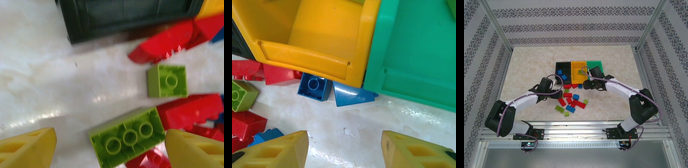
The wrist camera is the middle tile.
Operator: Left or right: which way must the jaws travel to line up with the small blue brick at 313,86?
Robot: left
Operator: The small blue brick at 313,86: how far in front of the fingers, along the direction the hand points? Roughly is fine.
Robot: 8 cm
